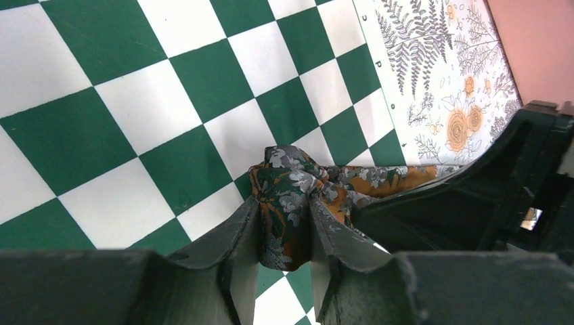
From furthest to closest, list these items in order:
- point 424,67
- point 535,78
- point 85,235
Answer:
point 535,78 > point 424,67 > point 85,235

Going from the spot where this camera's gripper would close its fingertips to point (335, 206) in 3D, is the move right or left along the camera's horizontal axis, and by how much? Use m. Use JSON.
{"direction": "right", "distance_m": 0.034}

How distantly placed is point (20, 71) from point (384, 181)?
22.4 cm

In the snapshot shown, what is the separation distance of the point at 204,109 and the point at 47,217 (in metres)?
0.087

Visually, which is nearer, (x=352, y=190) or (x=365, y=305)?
(x=365, y=305)

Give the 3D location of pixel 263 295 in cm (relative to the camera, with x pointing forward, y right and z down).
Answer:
(18.7, -1.6, 8.4)

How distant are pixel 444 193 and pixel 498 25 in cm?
31.7

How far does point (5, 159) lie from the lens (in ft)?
0.387

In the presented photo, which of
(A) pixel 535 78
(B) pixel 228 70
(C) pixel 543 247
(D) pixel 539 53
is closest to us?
(C) pixel 543 247

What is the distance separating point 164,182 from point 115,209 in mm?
26

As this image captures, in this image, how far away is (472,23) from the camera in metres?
0.320

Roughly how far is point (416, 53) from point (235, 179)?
20.9 cm

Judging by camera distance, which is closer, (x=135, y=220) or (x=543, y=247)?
(x=543, y=247)

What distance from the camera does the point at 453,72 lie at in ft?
0.993

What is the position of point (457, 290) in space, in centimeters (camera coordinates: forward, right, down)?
(3.1, 1.8, 1.4)

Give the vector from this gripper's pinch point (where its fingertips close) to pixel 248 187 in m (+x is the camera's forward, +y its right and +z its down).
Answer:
(0.029, -0.023, -0.005)

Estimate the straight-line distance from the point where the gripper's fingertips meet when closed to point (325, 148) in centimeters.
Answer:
7.4

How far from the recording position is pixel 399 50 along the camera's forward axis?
9.97 inches

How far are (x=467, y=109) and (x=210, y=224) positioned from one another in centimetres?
30.4

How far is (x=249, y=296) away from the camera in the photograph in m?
0.097

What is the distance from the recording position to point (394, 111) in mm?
251

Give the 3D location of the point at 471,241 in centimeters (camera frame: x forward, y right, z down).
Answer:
(14.1, 9.0, 3.7)

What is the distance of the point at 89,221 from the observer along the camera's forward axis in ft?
0.440

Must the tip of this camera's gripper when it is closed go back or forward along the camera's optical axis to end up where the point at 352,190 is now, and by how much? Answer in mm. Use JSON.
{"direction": "forward", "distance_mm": 64}

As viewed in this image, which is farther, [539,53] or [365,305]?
[539,53]

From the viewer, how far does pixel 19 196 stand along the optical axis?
0.121m

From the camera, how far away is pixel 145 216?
0.147m
